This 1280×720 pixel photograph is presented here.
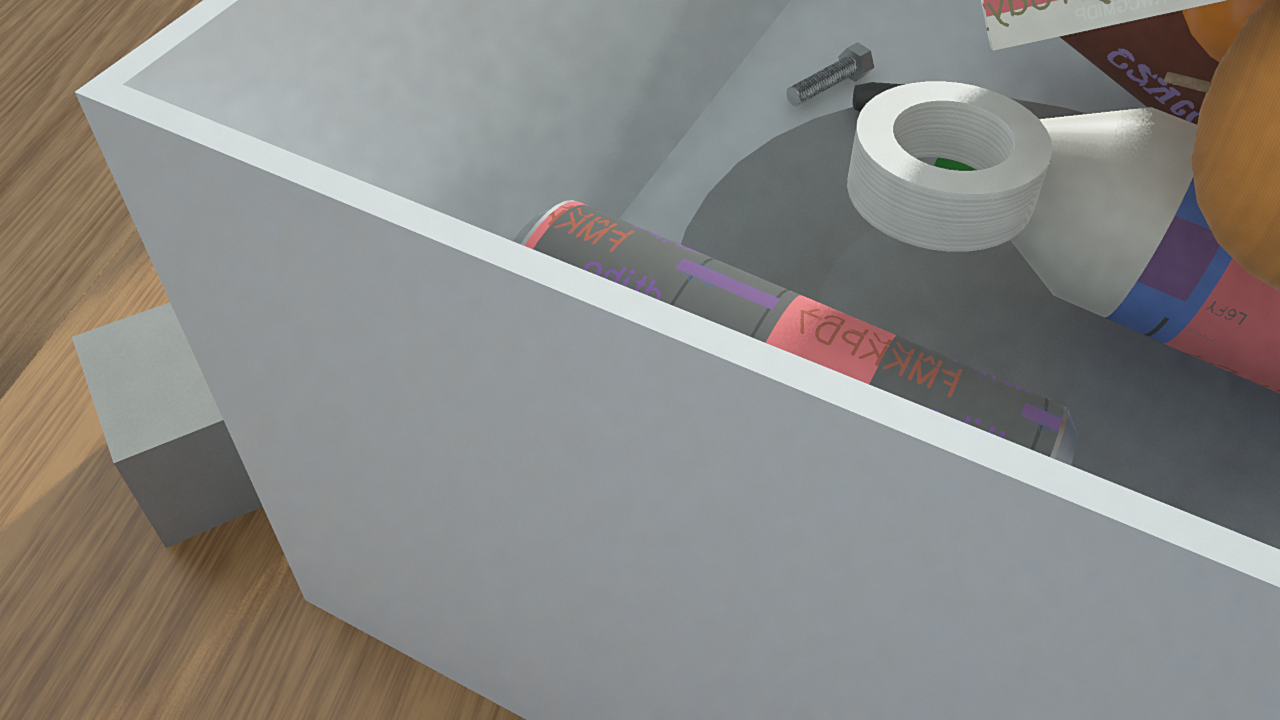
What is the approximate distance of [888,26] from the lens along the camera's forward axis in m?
0.477

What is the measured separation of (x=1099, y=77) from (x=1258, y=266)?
0.231 metres

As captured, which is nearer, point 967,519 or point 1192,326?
point 967,519

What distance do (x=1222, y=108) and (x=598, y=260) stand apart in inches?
5.68

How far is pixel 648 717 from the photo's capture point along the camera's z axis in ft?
0.790

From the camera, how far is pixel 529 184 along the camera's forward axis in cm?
31.9

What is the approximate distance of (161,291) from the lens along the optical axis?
374 millimetres

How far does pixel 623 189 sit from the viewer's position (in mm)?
390

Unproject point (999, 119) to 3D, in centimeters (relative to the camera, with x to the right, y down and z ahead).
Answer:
(9.7, -6.5, 29.9)

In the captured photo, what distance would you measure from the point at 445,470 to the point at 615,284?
0.231 ft

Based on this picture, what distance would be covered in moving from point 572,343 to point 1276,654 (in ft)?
0.313

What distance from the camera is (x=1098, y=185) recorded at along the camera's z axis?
0.993 ft

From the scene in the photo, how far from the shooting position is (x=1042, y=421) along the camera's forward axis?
233mm

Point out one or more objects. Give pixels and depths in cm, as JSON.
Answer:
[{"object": "bolt", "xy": [833, 74], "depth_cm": 44.1}, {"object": "bottle", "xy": [1145, 242], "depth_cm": 29.9}]

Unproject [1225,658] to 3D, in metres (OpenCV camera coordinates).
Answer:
(0.071, 0.036, 0.134)

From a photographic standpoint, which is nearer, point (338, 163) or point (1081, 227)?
point (338, 163)

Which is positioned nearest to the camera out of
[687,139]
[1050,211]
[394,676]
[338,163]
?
[338,163]

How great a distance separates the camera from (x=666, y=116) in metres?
0.401
